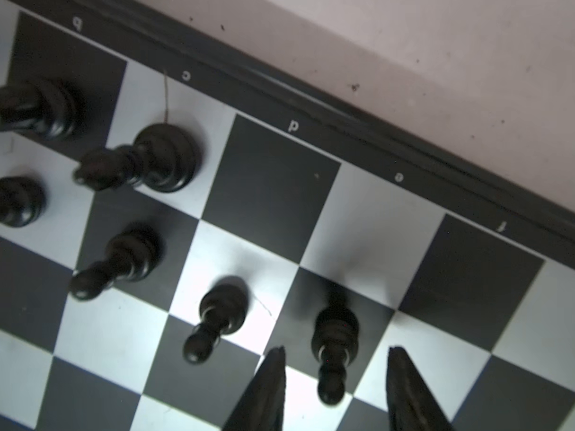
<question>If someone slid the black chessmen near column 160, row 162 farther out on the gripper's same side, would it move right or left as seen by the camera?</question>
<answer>left</answer>
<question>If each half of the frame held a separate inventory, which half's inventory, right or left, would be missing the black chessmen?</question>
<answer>right</answer>
